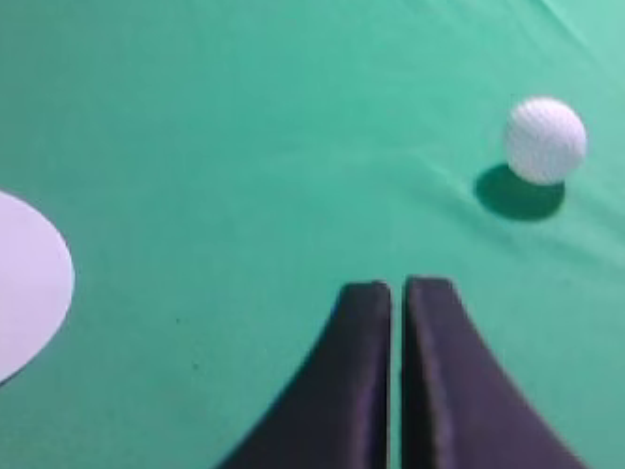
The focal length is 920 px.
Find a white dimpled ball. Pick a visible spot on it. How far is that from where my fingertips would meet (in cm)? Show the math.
Where the fingertips would meet: pixel (404, 349), depth ≈ 12.0 cm
White dimpled ball: pixel (547, 134), depth ≈ 41.8 cm
Forward = object depth − fingertip depth = 41.8 − 12.0 = 29.8 cm
Right of the fingertips ≈ 7.0 cm
Down from the fingertips ≈ -1.9 cm
Straight-line distance = √(forward² + right² + down²) = √(29.8² + 7.0² + (-1.9)²) = 30.7 cm
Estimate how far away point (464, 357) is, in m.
0.095
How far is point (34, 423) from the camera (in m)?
0.315
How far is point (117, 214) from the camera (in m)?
0.402
